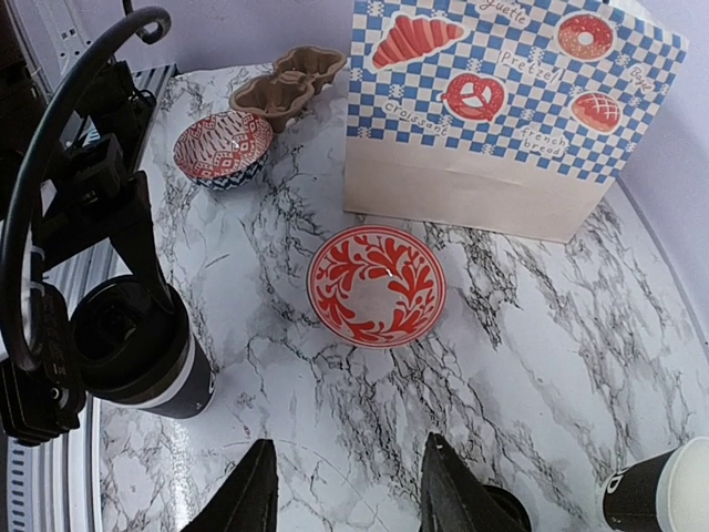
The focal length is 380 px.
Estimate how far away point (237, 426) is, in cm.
29.6
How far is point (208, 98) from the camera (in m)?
0.546
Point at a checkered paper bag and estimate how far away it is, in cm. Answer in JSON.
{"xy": [499, 113], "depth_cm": 29.7}
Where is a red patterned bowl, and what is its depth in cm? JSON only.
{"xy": [374, 279], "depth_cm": 36.0}
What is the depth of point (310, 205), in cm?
42.7
